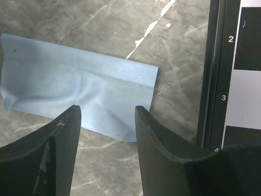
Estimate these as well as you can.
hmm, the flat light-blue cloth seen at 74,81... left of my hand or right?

left

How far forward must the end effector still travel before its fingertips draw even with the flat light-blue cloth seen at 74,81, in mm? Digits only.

36

